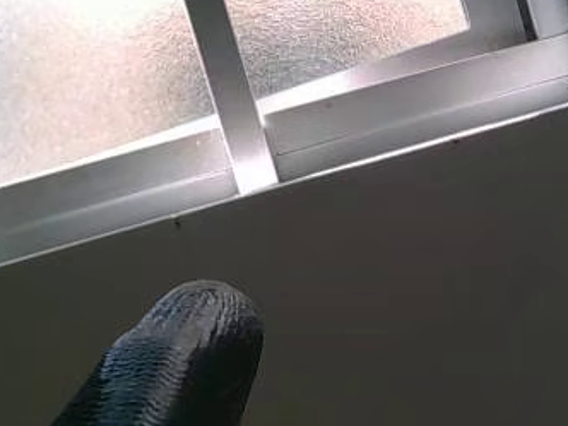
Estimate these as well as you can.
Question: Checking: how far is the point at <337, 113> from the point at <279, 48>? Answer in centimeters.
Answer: Roughly 6.0 cm.

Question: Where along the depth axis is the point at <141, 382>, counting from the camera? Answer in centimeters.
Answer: Roughly 7.2 cm.

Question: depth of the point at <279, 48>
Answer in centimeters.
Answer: Roughly 39.4 cm.

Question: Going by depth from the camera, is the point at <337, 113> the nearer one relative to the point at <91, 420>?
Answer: No.

